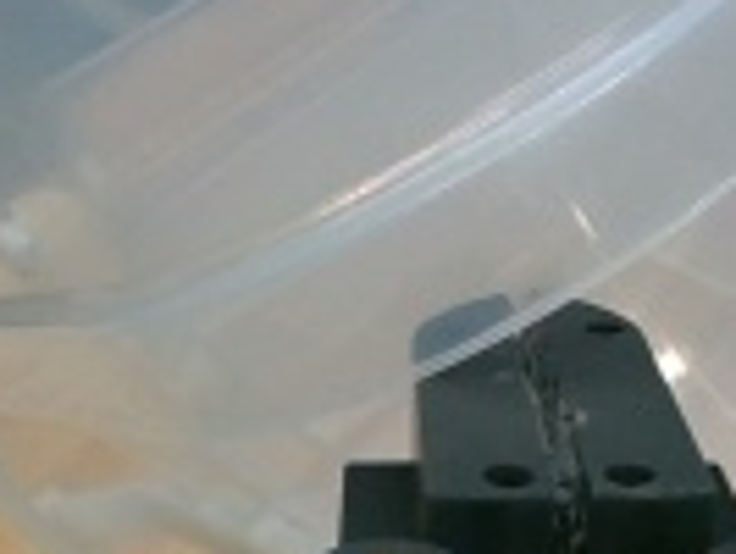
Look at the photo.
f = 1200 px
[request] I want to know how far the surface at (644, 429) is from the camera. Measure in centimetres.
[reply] 9.4 centimetres
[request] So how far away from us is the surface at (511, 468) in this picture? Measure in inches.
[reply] 3.5 inches
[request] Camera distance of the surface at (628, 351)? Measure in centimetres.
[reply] 11.4 centimetres
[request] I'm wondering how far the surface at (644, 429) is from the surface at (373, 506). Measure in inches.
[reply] 0.9 inches
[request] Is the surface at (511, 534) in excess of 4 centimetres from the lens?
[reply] Yep
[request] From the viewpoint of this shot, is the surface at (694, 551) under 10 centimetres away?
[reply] Yep
